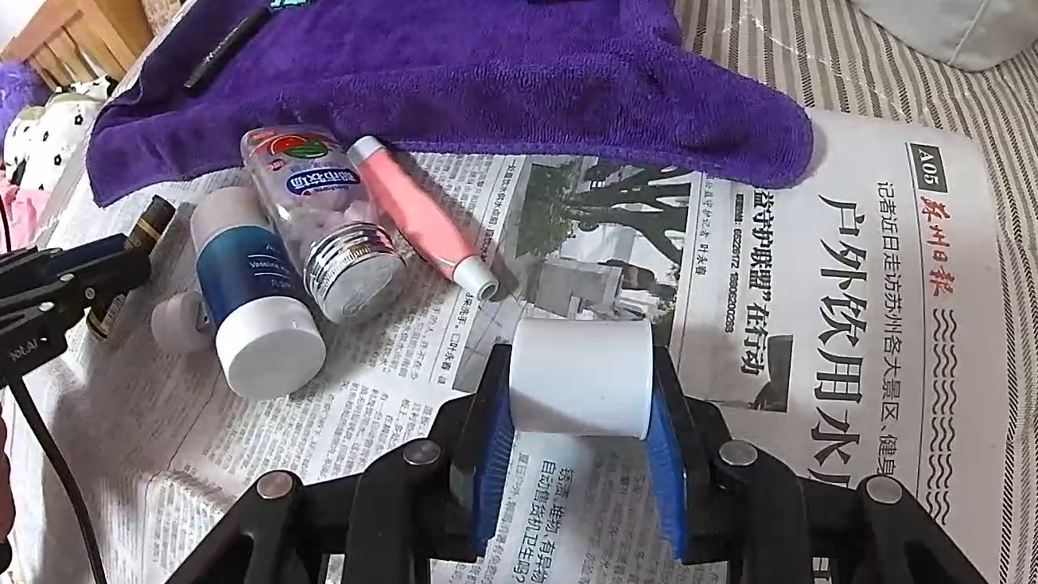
Which of the pink tube and the white cylinder seen at (580, 378) is at the front, depth-wise?
[a] the pink tube
[b] the white cylinder
b
Confirm or deny: the white cylinder seen at (580, 378) is wider than 7cm.
[a] No
[b] Yes
a
Estimate depth: the white cap seen at (271, 349).
[a] 12.0cm
[b] 7.6cm
a
